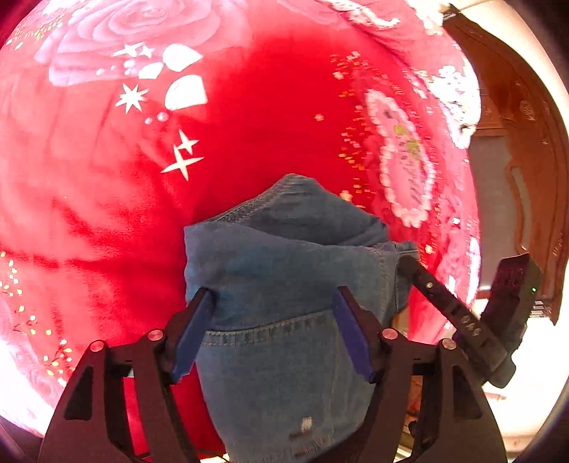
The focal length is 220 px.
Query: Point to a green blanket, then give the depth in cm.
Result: I don't see any green blanket in this image.
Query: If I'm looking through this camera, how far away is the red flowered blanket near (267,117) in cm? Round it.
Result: 18 cm
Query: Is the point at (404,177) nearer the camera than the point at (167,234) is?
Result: No
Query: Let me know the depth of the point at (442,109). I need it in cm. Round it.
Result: 54 cm
